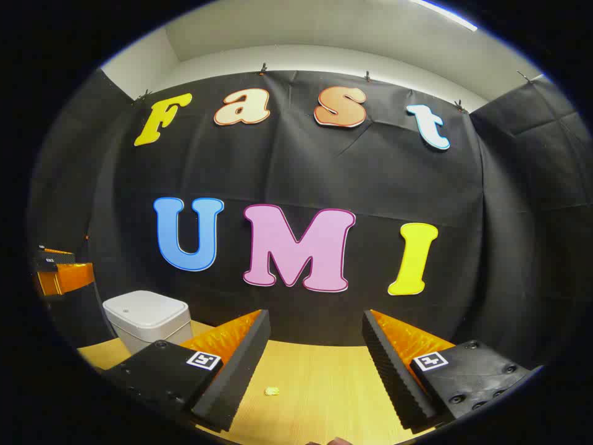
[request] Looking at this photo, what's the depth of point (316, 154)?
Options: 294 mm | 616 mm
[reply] 616 mm
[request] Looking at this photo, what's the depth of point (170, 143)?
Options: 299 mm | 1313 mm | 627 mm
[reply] 627 mm
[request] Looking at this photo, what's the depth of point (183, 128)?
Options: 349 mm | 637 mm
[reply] 637 mm
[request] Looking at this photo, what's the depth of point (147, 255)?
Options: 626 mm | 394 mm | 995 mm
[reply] 626 mm
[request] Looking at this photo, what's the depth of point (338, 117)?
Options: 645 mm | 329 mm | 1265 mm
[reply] 645 mm
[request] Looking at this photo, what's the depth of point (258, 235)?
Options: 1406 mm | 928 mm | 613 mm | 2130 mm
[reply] 613 mm
